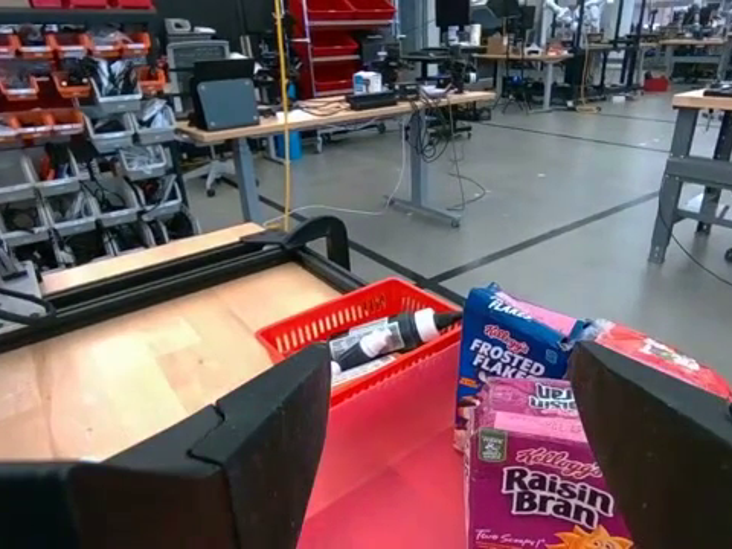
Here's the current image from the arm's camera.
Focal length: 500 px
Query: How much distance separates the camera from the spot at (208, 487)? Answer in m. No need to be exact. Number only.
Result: 0.06
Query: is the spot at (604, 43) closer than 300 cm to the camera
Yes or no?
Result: No
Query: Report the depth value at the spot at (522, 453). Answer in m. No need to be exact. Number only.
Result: 0.20
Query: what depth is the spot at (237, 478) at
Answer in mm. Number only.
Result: 62
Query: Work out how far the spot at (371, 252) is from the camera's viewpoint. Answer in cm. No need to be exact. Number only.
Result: 275
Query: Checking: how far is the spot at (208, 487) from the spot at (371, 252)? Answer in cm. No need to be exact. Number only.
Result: 270
